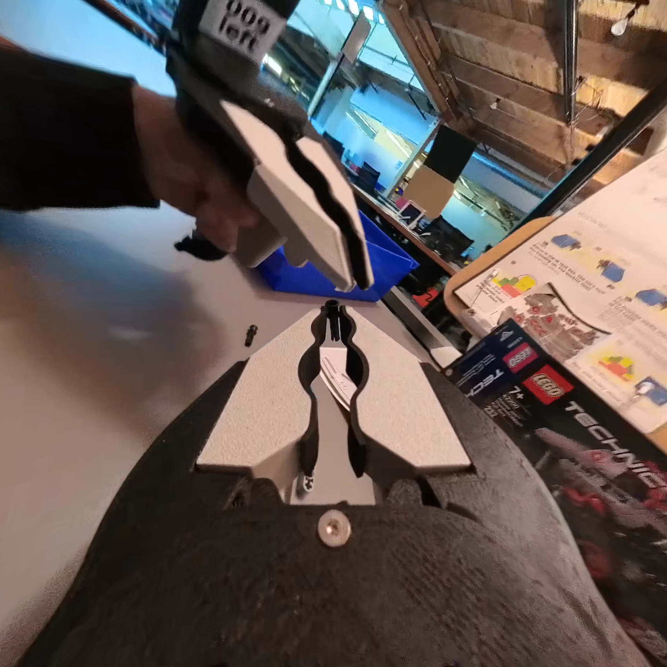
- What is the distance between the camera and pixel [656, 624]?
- about 246mm
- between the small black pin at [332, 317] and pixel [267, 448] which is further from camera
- the small black pin at [332, 317]
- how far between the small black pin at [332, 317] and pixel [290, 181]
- about 65mm
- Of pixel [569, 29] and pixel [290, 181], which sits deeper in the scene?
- pixel [569, 29]
